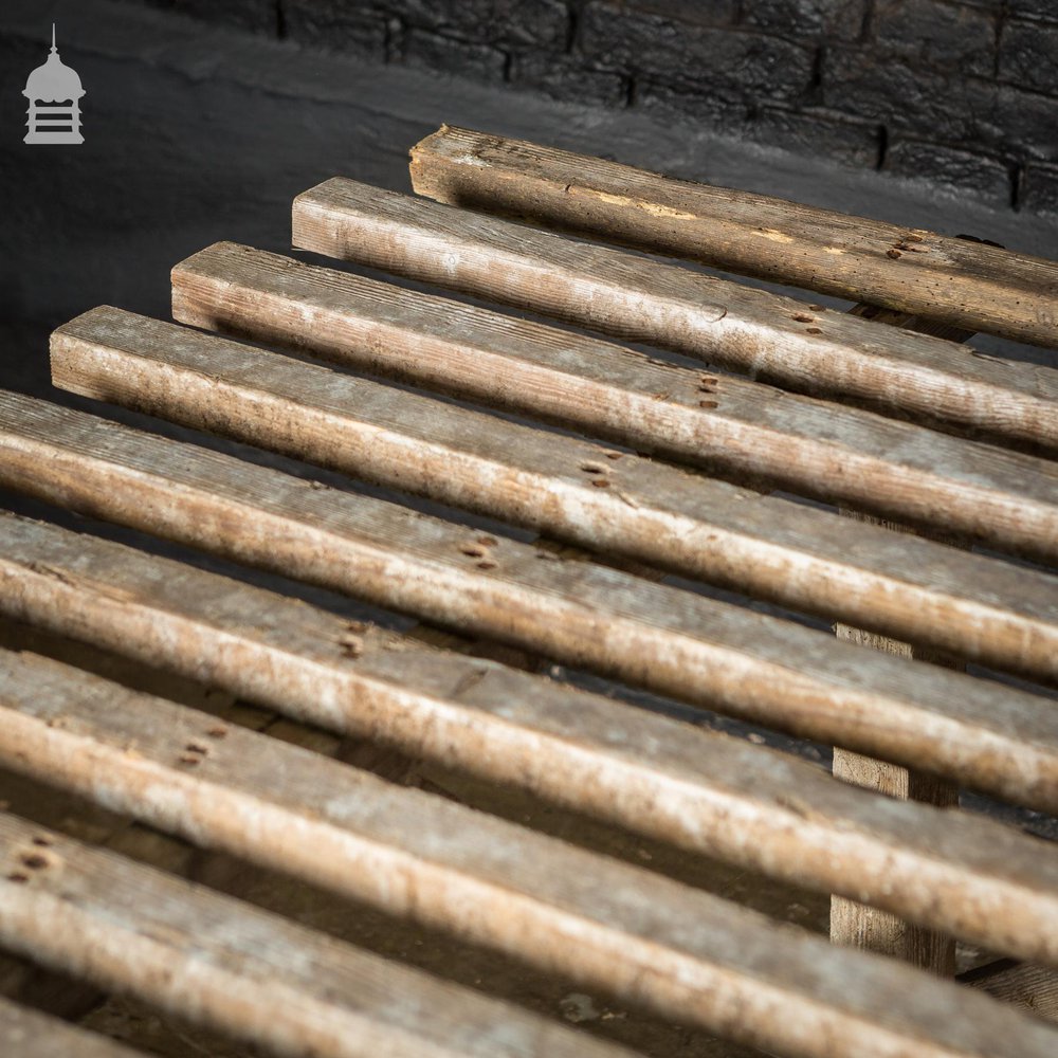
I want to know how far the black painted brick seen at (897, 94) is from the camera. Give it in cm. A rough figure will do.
The distance from the camera to the black painted brick seen at (897, 94) is 333 centimeters.
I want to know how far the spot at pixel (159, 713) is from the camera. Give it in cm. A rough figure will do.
The distance from the camera to the spot at pixel (159, 713) is 222 centimeters.
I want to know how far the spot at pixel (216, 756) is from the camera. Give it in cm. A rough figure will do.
The distance from the camera to the spot at pixel (216, 756) is 218 centimeters.
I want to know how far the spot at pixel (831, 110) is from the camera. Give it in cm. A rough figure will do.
The distance from the camera to the spot at pixel (831, 110) is 339 centimeters.
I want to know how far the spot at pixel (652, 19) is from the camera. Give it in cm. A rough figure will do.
The distance from the camera to the spot at pixel (652, 19) is 344 centimeters.
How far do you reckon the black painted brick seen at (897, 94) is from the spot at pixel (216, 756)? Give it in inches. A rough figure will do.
The estimated distance from the spot at pixel (216, 756) to the black painted brick seen at (897, 94) is 62 inches.
